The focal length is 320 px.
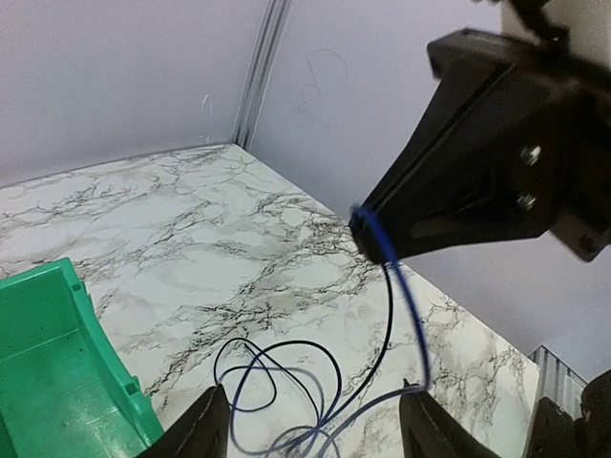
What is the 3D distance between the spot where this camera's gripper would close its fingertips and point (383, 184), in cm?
7.3

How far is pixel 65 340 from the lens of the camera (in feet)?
0.706

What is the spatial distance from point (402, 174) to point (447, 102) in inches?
1.17

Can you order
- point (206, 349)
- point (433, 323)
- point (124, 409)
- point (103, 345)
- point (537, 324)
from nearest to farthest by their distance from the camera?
point (103, 345)
point (124, 409)
point (206, 349)
point (433, 323)
point (537, 324)

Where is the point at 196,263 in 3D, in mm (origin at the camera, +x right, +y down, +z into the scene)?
(-131, 32, 350)

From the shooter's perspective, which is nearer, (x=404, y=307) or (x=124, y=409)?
(x=124, y=409)

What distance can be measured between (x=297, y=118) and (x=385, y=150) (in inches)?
7.76

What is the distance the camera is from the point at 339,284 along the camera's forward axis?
0.396 m

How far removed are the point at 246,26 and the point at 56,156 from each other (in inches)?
16.57

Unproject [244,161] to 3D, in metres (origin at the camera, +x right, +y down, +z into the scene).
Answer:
(-0.127, -0.141, 0.597)

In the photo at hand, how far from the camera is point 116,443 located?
17.1cm

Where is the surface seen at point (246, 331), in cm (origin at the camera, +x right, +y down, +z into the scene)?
(-6.2, 9.3, 29.9)

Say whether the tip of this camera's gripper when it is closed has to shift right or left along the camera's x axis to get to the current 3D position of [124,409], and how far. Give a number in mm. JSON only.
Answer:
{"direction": "left", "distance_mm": 140}

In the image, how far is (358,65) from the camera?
0.492 meters

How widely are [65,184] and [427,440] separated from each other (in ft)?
1.694

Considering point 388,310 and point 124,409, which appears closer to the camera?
point 124,409

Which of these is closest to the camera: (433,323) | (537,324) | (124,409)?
(124,409)

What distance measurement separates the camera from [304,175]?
2.074 feet

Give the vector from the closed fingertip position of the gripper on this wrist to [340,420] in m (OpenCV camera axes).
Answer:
(0.024, 0.108, 0.156)

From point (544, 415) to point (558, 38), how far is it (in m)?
0.427

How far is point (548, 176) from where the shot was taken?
0.282 ft

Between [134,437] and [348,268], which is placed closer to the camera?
[134,437]

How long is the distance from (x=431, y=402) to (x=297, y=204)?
1.509ft

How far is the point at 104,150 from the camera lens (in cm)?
46.6

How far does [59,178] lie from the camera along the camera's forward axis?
38.2 cm

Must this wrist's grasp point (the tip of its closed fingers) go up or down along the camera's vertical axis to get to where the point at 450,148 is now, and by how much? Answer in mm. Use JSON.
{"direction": "up", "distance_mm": 79}

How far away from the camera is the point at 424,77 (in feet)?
1.417
